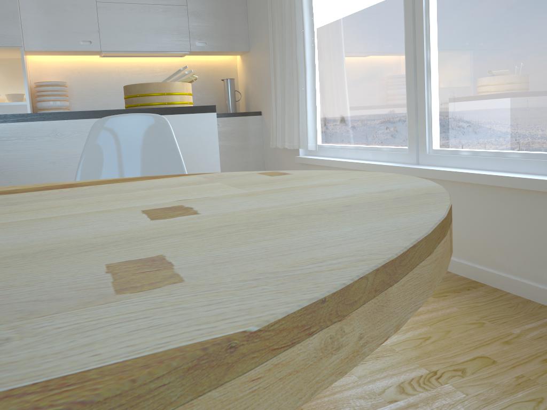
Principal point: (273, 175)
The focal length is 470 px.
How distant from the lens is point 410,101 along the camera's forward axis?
274cm

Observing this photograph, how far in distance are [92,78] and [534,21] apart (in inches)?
148

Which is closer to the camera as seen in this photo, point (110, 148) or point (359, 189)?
point (359, 189)

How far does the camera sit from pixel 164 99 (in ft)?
8.25

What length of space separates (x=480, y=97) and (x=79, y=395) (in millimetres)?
2432

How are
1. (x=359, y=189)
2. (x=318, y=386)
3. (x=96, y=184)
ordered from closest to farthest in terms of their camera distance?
(x=318, y=386)
(x=359, y=189)
(x=96, y=184)

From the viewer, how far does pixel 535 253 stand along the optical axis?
2.03m

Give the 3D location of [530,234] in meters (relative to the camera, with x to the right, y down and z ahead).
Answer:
(1.11, 0.26, 2.05)

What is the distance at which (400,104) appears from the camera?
287 centimetres

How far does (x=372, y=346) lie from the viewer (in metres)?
0.37

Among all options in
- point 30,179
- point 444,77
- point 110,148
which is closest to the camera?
point 110,148

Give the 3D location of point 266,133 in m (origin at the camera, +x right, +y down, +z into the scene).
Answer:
(-0.06, -0.40, 4.53)

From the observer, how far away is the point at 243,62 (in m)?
4.90

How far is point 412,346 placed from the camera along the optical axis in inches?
67.8

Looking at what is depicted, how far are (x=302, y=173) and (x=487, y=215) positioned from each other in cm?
156

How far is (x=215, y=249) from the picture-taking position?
0.45 m

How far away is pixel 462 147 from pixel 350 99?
1.07m

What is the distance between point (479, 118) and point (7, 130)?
7.35ft

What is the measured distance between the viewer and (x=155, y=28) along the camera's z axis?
14.2 ft

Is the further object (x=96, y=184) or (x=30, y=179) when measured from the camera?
(x=30, y=179)

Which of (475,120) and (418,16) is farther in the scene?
(418,16)

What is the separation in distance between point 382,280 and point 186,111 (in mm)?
2215

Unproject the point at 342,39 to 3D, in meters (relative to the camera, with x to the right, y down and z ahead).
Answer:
(0.49, -0.96, 3.36)
